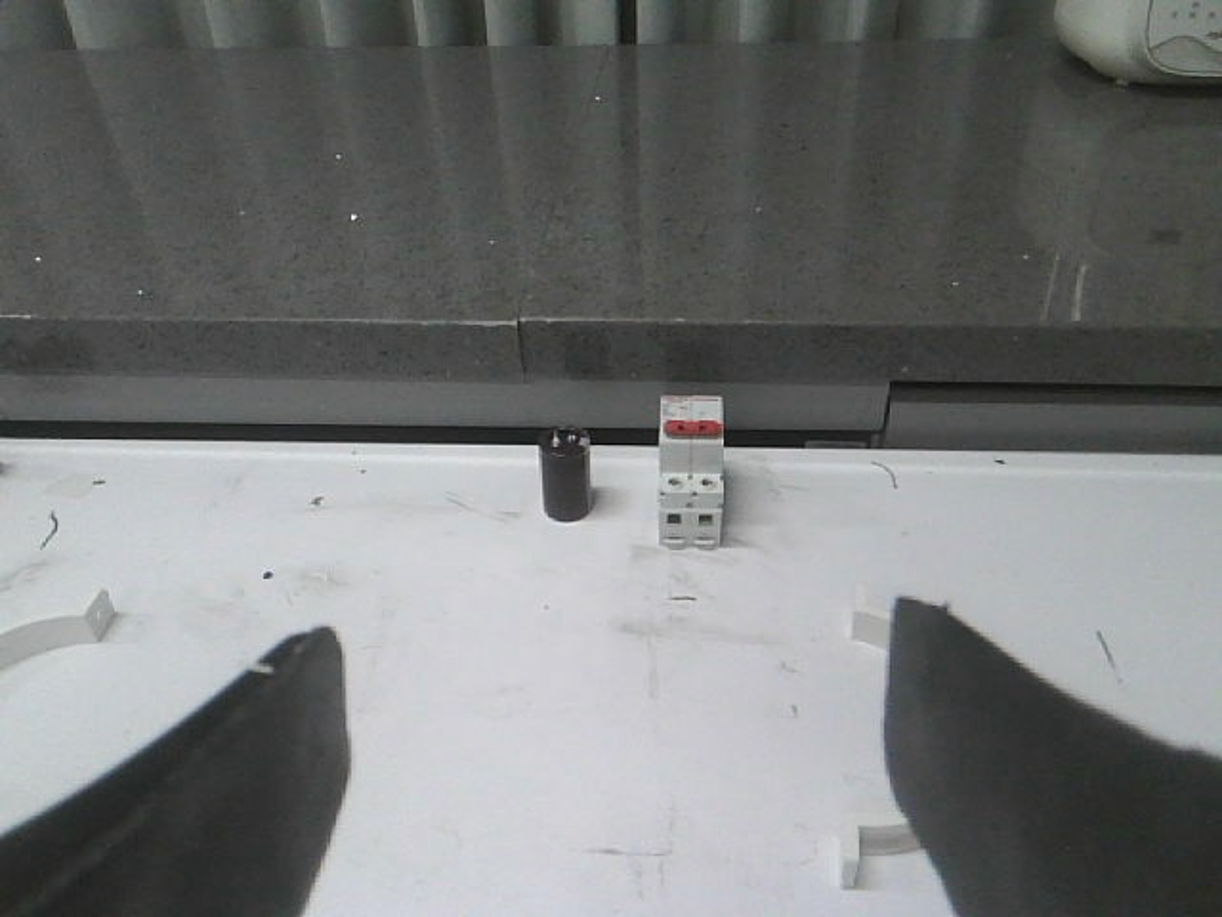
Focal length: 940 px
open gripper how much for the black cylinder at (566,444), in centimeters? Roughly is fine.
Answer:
about 3 cm
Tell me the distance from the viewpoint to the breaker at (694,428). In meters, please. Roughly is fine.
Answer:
about 0.51 m
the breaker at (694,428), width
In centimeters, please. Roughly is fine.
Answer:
about 3 cm
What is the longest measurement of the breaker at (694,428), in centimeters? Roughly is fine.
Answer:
about 8 cm
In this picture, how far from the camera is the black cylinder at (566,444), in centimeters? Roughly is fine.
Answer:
about 53 cm
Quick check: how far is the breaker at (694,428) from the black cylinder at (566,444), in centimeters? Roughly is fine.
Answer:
about 7 cm
